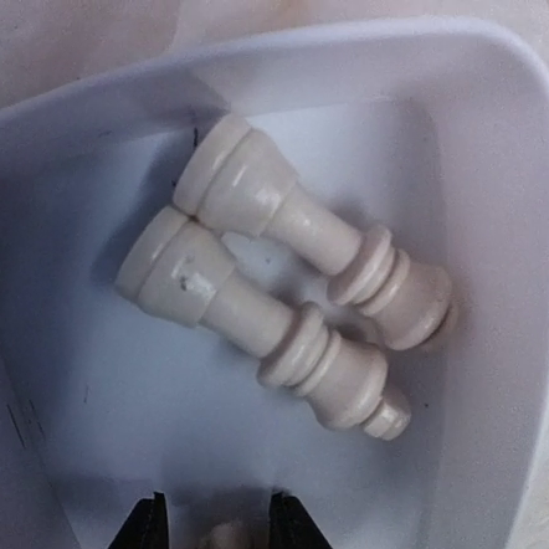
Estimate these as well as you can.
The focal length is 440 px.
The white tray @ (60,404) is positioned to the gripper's left.
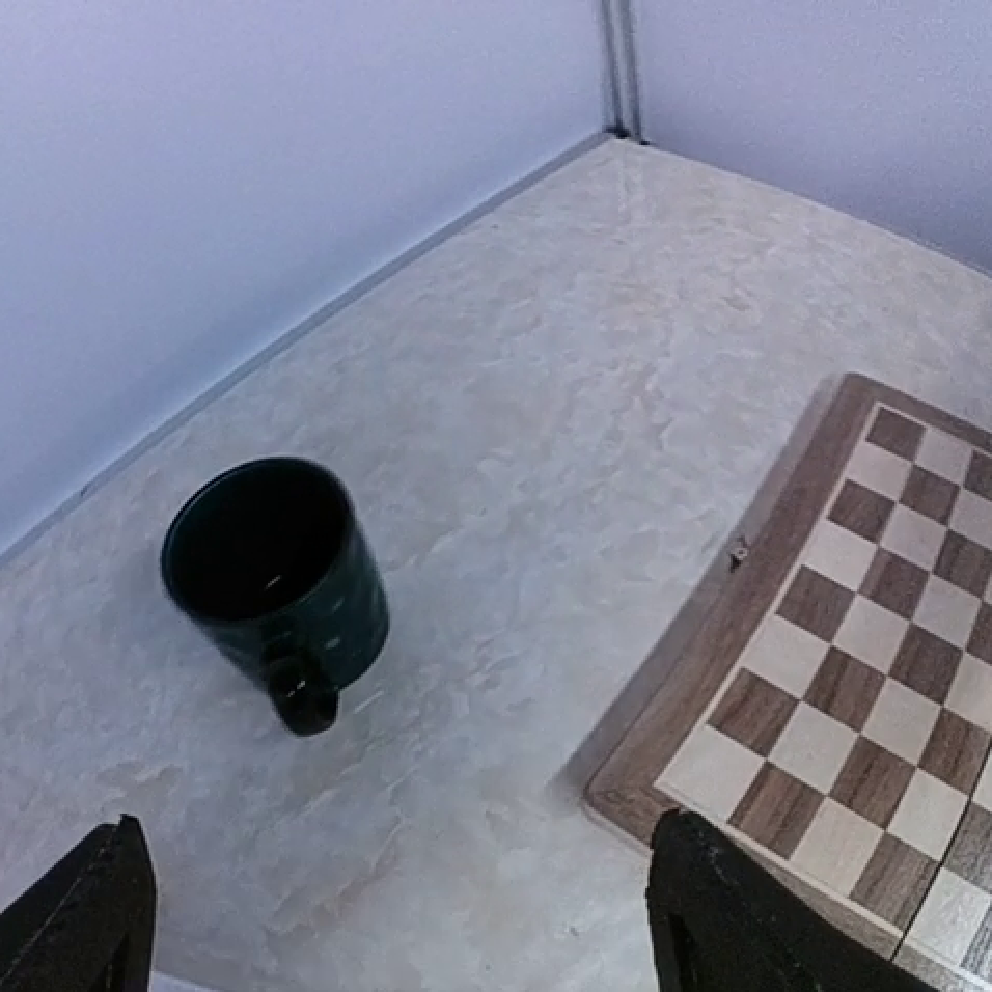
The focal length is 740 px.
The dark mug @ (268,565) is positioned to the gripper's left.
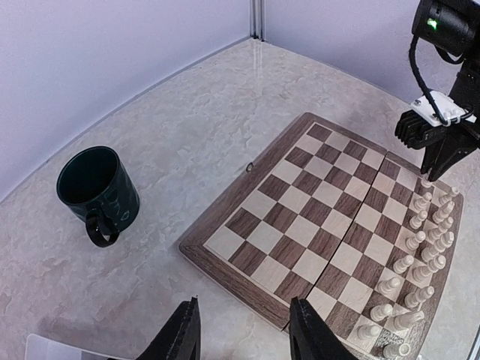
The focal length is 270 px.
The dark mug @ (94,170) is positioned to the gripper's left.
